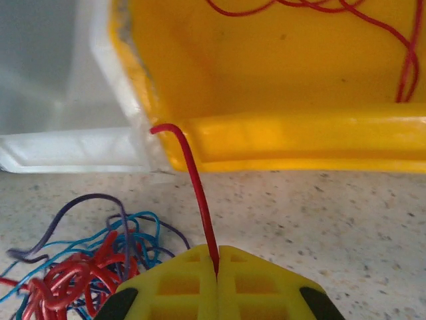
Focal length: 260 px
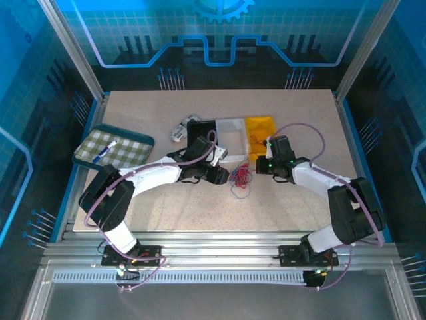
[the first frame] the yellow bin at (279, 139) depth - 10.0 centimeters.
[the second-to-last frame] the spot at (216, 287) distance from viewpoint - 6.5 centimeters.
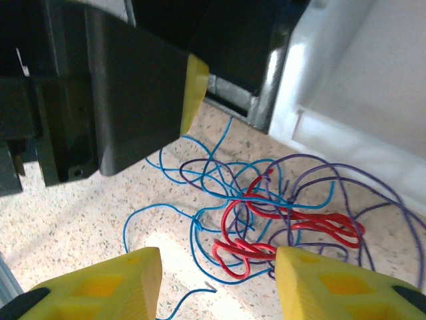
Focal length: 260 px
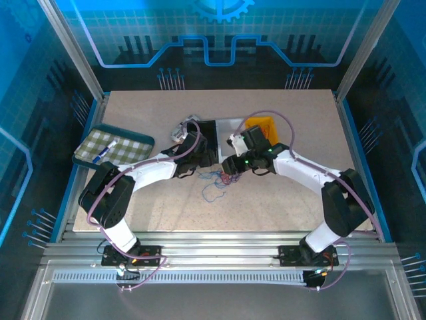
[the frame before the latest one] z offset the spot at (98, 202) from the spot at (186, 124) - 13.3 centimeters.
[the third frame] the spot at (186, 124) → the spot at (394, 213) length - 13.9 centimeters.
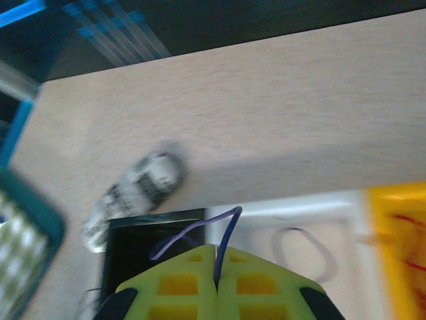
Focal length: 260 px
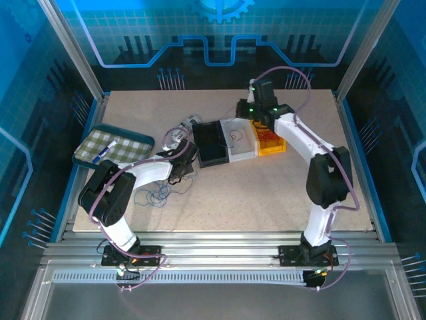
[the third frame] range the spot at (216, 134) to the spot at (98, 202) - 13.2 centimeters.
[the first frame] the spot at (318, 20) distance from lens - 13.4 centimeters.
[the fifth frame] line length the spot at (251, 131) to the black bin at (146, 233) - 17.6 centimeters.
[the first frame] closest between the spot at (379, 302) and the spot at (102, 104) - The spot at (379, 302).
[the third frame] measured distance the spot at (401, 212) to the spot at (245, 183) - 10.0 centimeters.
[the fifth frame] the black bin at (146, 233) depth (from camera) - 30.0 centimeters.
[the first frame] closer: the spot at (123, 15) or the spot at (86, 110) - The spot at (123, 15).
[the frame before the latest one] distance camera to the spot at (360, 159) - 26.2 centimeters.
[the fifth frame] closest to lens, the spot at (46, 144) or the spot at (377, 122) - The spot at (377, 122).
